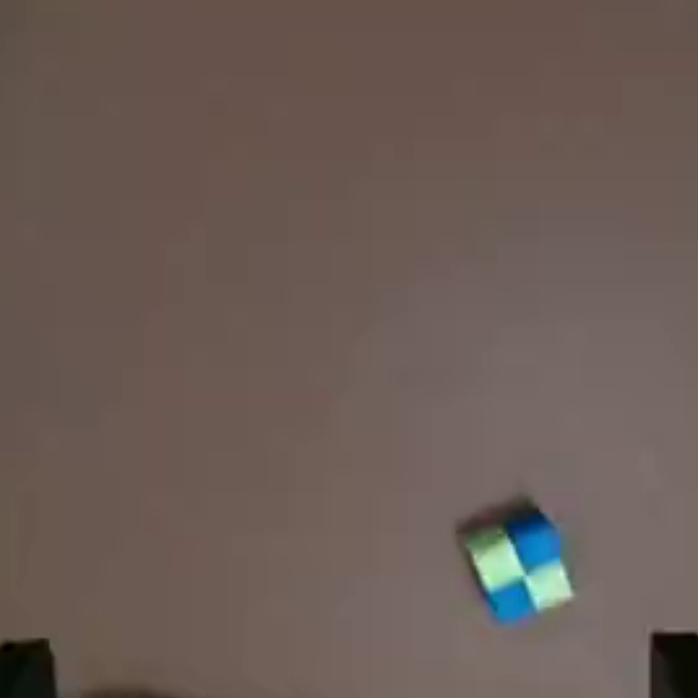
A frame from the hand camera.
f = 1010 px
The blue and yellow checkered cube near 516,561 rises 1.8 cm from the table.
